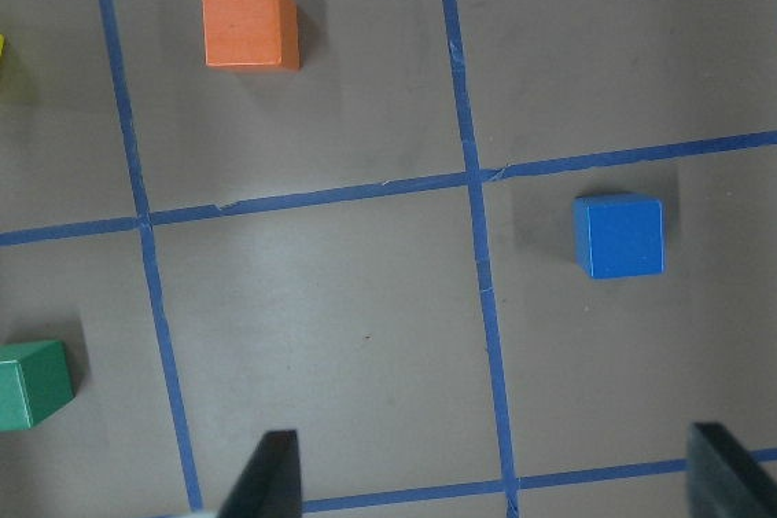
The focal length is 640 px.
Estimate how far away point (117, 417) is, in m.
0.49
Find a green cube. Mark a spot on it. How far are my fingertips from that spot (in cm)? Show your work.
Where the fingertips would meet: at (489, 440), depth ≈ 16.0 cm
Green cube: at (35, 378), depth ≈ 44.9 cm
Forward = object depth − fingertip depth = 44.9 − 16.0 = 28.9 cm
Right of the fingertips ≈ -29.9 cm
Down from the fingertips ≈ 6.1 cm
Total distance = √(forward² + right² + down²) = √(28.9² + (-29.9)² + 6.1²) = 42.0 cm
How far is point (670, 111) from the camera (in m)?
0.45
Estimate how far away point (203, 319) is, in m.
0.48
